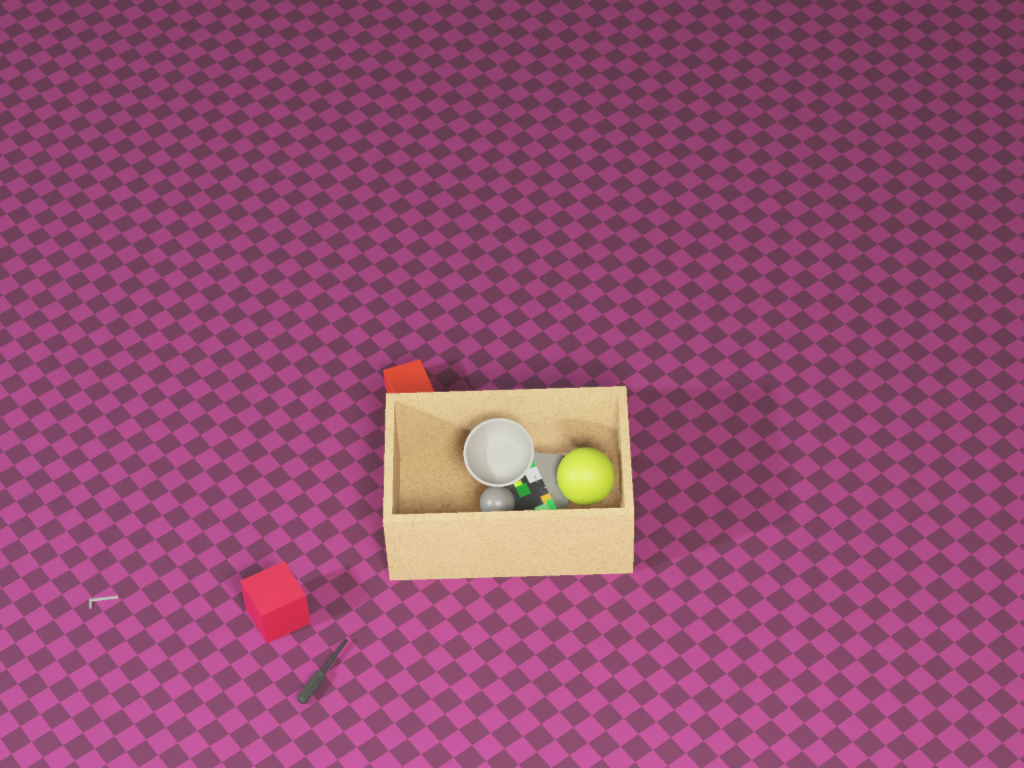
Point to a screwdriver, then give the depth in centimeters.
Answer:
(318,677), 278.9 centimeters

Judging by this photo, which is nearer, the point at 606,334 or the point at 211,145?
the point at 606,334

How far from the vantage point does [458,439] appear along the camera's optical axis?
2.987 meters

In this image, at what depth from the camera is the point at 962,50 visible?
3.488 meters

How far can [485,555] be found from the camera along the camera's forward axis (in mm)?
2858

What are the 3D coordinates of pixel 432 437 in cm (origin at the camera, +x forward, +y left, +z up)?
(298.3, 10.1, -6.8)

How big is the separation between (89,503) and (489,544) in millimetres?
532

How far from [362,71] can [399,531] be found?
0.937 meters

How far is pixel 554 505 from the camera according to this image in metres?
2.885

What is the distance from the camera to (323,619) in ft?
9.382

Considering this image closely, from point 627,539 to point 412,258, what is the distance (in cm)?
61.1

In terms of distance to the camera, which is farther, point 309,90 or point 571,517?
point 309,90

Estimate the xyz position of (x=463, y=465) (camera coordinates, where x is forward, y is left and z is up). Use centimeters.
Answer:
(300.4, 6.2, -10.4)

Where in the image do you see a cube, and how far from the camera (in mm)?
[275, 602], 2806 mm

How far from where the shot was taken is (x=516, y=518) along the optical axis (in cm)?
280.2

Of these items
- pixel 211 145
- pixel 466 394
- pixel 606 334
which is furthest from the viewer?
pixel 211 145

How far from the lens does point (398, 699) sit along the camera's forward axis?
278.3cm

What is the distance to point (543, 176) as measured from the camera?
3.341m

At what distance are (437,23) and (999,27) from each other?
84.5 cm
